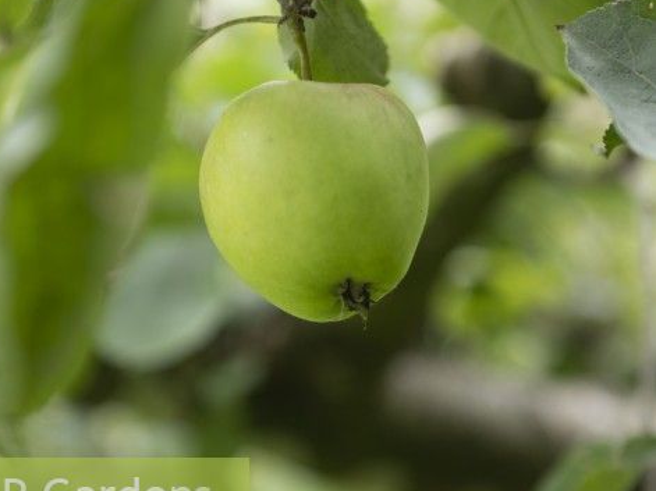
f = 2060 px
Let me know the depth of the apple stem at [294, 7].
From where the picture was taken, the apple stem at [294, 7] is about 0.556 meters away.

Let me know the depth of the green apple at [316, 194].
From where the picture was taken, the green apple at [316, 194] is about 0.523 meters away.

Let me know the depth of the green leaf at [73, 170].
From where the picture was taken, the green leaf at [73, 170] is about 0.381 meters away.

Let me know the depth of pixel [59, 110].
From where the picture was taken, pixel [59, 110] is about 0.380 meters away.

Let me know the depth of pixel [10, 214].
From where the picture was taken, pixel [10, 214] is about 0.380 meters away.

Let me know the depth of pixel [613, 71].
From where the picture was taken, pixel [613, 71] is about 0.529 meters away.

